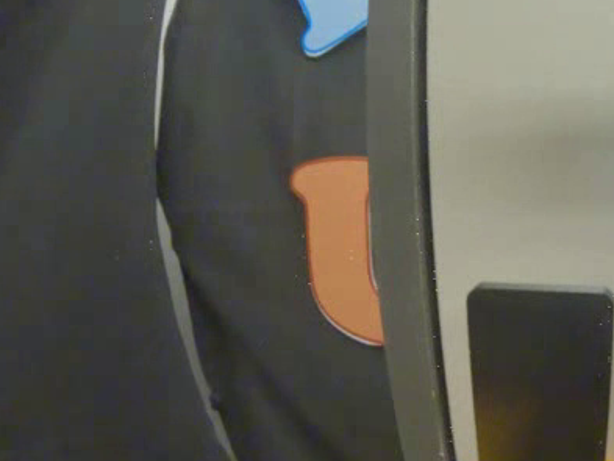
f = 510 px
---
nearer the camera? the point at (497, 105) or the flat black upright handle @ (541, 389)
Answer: the flat black upright handle @ (541, 389)
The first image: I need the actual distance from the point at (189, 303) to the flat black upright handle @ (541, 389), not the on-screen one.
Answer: 857 mm
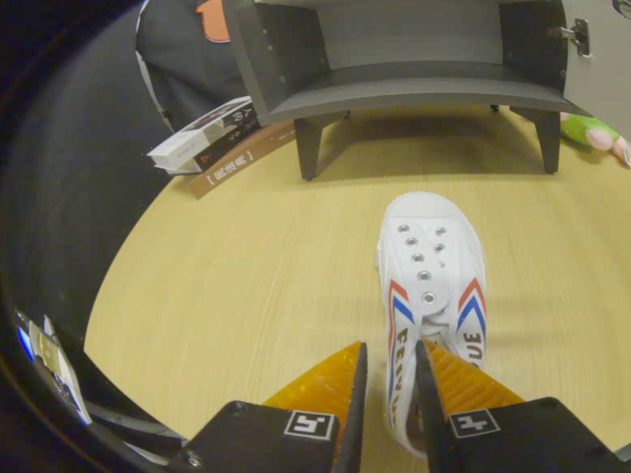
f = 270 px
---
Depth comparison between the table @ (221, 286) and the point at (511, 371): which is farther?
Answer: the table @ (221, 286)
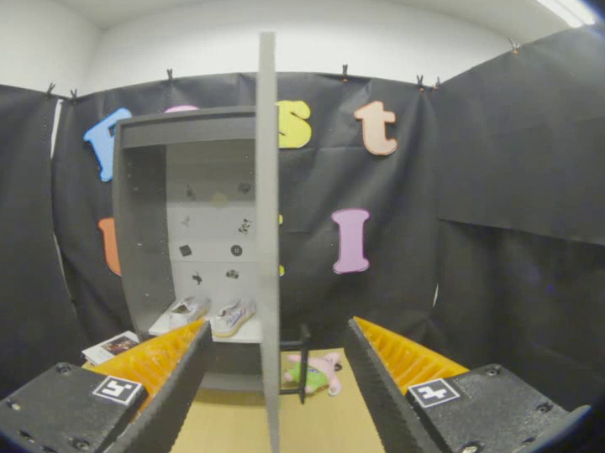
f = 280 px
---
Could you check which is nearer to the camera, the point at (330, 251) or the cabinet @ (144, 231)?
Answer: the cabinet @ (144, 231)
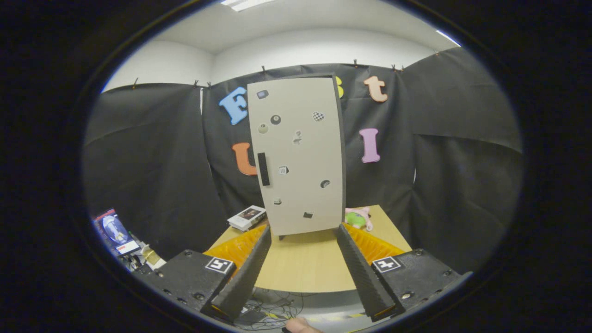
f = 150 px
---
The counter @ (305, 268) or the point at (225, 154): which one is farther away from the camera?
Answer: the point at (225, 154)
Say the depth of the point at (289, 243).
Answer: 744 mm
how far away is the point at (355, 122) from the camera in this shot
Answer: 1093 mm
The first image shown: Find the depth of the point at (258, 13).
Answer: 808 mm
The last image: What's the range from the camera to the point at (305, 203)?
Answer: 587 mm
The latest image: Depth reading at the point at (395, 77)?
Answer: 920 mm
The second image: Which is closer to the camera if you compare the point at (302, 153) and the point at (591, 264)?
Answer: the point at (591, 264)
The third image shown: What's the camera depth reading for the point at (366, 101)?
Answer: 1151 mm
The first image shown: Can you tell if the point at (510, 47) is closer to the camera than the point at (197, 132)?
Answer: yes
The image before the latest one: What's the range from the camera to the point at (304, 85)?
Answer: 1113 mm
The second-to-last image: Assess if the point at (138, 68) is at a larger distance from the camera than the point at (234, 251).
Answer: yes
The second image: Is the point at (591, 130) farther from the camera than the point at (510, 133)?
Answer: no
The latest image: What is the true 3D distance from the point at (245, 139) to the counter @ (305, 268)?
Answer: 1118 mm
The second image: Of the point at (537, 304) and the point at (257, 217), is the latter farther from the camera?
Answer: yes
